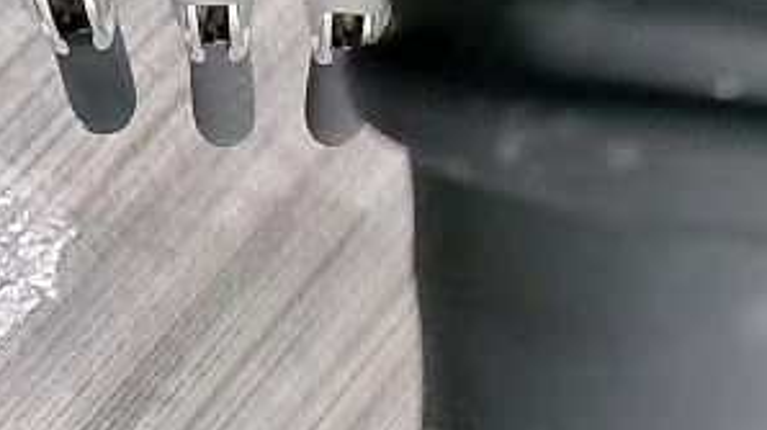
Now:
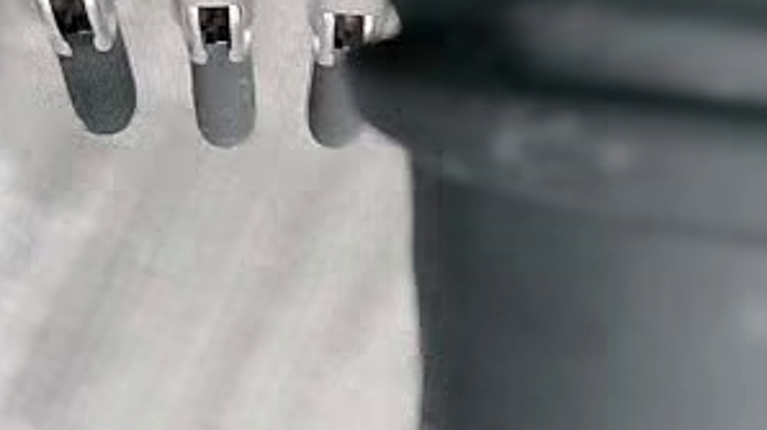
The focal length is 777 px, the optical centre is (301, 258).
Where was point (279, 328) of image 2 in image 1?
out of view
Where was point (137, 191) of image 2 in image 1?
[180, 422]
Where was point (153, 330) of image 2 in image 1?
out of view
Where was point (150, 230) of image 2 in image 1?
out of view
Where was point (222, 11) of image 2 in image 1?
on the gripper
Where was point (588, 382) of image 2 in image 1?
on the gripper
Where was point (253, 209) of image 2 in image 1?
out of view
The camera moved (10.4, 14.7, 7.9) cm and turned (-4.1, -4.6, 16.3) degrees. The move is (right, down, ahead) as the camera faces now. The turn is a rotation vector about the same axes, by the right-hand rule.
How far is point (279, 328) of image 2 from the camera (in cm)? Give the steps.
In image 1: out of view, so can't triangulate
Estimated depth ≈ 59.6 cm
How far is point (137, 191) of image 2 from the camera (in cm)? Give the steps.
In image 1: (180, 422)
Lens distortion: small
Corrected for the turn = (180, 422) rotated by (4.1, 4.6, -16.3) degrees = (286, 382)
Disparity in y = 382 - 191 = 191 px
Pixels from centre = 382 - 258 = 124 px
Depth = (focal length * move down - pixels from centre * move ahead) / disparity = (777 * 14.7 - 124 * 7.9) / 191 = (11421.9 - 979.6) / 191 = 10442.3 / 191 = 54.7 cm
